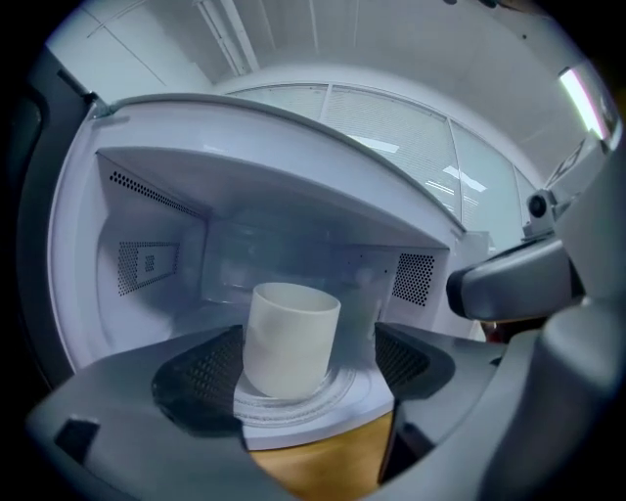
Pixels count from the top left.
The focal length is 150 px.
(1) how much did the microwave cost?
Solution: can't tell from the photo
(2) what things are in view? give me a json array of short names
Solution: ["microwave", "white cup", "gripper fingers", "glass turntable", "ceiling light", "windowed partition"]
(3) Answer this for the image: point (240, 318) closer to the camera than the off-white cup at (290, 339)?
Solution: nope
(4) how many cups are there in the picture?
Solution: there's just one cup.
